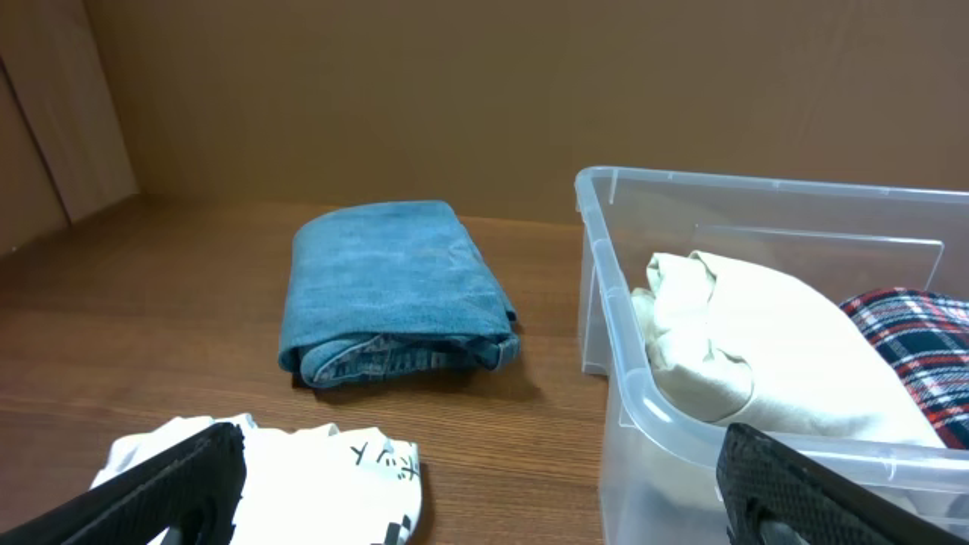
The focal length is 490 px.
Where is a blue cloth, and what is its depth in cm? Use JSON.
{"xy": [398, 305], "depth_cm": 35.9}
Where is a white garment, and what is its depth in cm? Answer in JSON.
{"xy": [330, 491], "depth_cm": 24.3}
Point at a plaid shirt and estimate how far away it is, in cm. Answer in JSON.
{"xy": [910, 320], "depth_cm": 33.3}
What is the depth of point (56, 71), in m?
0.53
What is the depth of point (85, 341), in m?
0.38
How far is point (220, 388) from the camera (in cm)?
34.2
